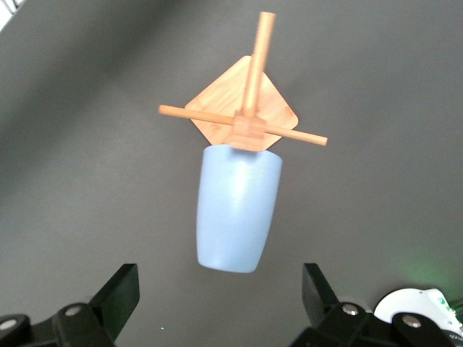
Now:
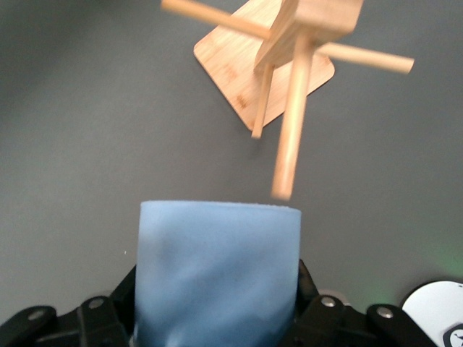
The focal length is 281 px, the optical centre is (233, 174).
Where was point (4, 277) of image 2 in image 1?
[28, 301]
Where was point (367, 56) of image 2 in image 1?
[297, 135]
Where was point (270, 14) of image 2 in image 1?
[244, 80]
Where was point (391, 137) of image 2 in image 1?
[349, 171]
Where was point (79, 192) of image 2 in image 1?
[93, 225]
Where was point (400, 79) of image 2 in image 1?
[351, 125]
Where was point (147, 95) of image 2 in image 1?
[148, 145]
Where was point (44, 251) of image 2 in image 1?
[63, 276]
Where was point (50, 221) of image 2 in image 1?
[68, 251]
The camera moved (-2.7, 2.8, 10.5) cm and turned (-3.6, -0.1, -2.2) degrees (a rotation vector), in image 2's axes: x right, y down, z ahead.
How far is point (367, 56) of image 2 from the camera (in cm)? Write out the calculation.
Match in image 1: (297, 135)
Lens distortion: small
With the camera's turn undone = (297, 135) rotated by (3.6, 0.1, 2.2) degrees = (300, 119)
Disparity in x = 300 - 367 = -67 px
Pixels from centre = 300 - 233 = 67 px
Depth = (focal length × move right - pixels from centre × move ahead) / disparity = (281 × (-2.7) - 67 × 10.5) / (-67) = (-758.7 - 703.5) / (-67) = -1462.2 / (-67) = 21.8 cm
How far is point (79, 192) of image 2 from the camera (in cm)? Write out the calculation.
Match in image 1: (93, 225)
Lens distortion: small
With the camera's turn undone = (93, 225) rotated by (3.6, 0.1, 2.2) degrees = (93, 202)
Disparity in x = 93 - 79 = 14 px
Pixels from centre = 93 - 233 = -140 px
Depth = (focal length × move right - pixels from centre × move ahead) / disparity = (281 × (-2.7) - (-140) × 10.5) / 14 = (-758.7 - (-1470)) / 14 = 711.3 / 14 = 50.8 cm
